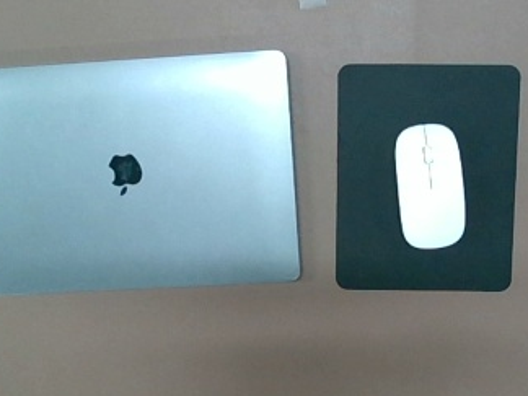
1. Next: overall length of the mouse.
11.5cm.
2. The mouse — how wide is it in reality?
5.9cm.
